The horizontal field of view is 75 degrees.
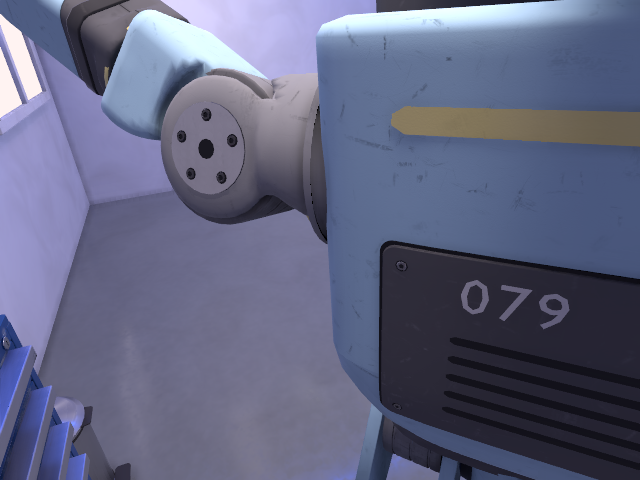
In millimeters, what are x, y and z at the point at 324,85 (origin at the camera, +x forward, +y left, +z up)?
(231, -2, 85)

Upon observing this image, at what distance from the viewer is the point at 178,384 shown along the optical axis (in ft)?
5.998

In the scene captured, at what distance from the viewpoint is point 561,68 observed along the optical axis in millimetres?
172

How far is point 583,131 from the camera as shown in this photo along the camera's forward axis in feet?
0.583

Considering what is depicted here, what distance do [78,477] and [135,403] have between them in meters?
1.048

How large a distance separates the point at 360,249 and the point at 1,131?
2.460 m

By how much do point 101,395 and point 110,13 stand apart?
1.854 meters

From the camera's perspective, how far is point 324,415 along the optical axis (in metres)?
1.641

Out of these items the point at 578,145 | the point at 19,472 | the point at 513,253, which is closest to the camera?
the point at 578,145

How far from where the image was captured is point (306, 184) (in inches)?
10.47

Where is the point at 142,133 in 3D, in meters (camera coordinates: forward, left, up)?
(0.339, 0.144, 0.086)

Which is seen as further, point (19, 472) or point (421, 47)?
point (19, 472)

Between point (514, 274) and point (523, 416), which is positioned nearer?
point (514, 274)

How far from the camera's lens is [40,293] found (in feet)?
7.156

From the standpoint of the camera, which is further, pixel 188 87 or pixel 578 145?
pixel 188 87

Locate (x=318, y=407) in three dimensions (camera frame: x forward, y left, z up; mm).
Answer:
(1676, 6, -672)

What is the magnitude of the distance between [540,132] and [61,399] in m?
1.539

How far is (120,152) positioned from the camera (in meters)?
3.695

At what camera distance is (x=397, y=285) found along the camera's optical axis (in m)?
0.254

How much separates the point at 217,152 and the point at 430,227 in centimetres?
16.3

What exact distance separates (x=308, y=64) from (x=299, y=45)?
0.185 meters

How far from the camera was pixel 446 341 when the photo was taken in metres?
0.256

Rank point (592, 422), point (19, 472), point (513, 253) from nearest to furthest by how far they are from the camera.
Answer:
1. point (513, 253)
2. point (592, 422)
3. point (19, 472)
